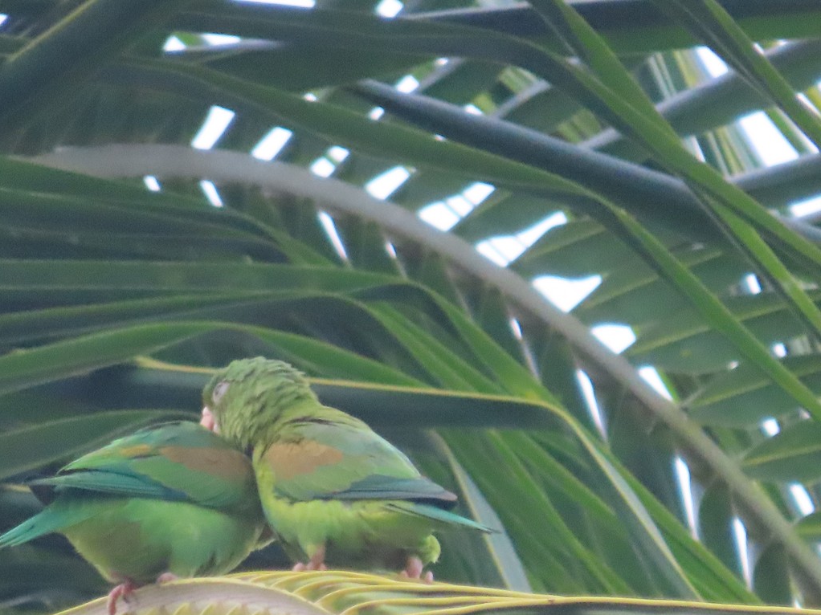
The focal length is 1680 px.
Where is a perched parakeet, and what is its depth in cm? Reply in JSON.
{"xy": [328, 473], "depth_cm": 81.9}
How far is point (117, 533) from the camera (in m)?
0.805
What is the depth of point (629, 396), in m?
1.071
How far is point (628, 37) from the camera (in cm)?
88.4
